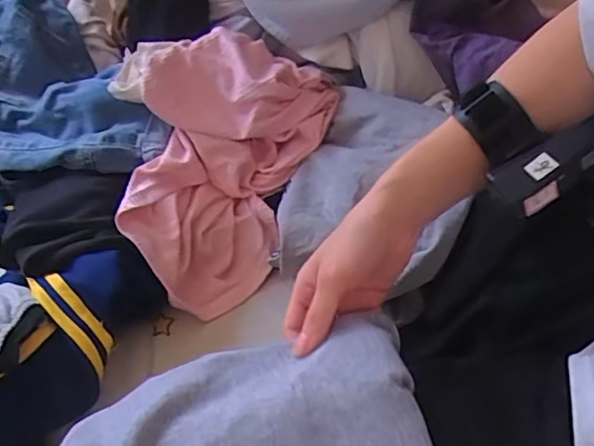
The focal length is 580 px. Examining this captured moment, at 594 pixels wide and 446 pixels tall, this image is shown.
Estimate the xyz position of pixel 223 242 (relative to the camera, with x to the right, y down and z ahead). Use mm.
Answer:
(-76, 20, 600)

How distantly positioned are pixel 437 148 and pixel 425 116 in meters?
0.177

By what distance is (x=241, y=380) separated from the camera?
1.316 feet

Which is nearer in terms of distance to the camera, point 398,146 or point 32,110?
point 398,146

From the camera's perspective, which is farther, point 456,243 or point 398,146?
point 398,146

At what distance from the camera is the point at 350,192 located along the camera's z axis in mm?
540

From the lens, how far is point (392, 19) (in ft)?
2.021

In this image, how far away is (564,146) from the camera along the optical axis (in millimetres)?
382

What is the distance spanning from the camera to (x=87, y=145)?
61.8cm

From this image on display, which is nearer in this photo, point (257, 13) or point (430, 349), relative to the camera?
point (430, 349)

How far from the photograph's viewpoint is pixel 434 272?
1.659ft

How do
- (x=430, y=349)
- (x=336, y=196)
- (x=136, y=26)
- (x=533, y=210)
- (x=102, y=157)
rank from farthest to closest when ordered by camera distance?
(x=136, y=26), (x=102, y=157), (x=336, y=196), (x=430, y=349), (x=533, y=210)

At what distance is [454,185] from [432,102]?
0.235m

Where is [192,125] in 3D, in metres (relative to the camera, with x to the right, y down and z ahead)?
(-0.107, -0.099, 0.584)

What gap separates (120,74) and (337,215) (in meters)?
0.308

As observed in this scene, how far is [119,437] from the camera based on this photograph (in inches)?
13.96

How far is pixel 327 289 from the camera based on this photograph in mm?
398

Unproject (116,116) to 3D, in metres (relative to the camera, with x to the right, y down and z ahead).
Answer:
(-0.199, -0.118, 0.629)

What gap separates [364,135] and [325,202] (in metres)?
0.086

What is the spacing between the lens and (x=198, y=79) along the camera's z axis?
22.84 inches

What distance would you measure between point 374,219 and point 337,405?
126mm

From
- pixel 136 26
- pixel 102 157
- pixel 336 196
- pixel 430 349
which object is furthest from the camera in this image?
pixel 136 26

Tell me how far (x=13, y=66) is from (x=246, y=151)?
0.341 meters
